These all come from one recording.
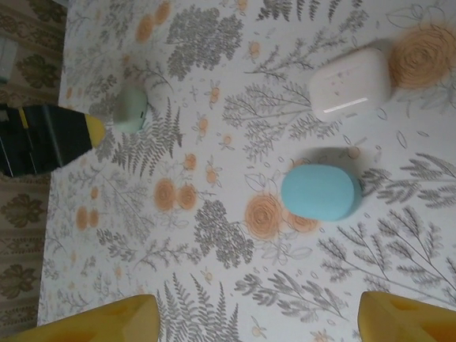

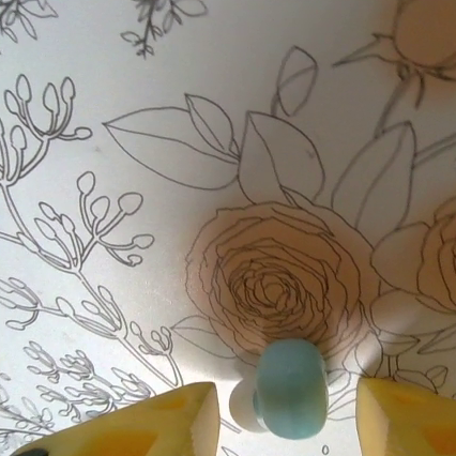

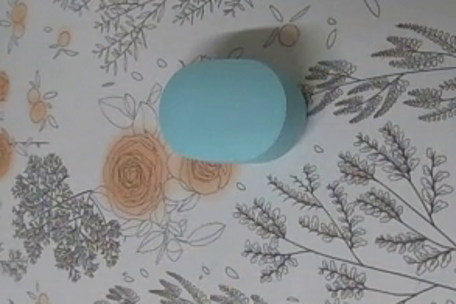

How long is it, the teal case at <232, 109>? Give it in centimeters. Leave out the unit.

6

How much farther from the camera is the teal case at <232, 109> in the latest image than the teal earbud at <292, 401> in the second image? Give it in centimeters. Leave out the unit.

15

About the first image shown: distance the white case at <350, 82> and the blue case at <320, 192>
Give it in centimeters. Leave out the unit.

8

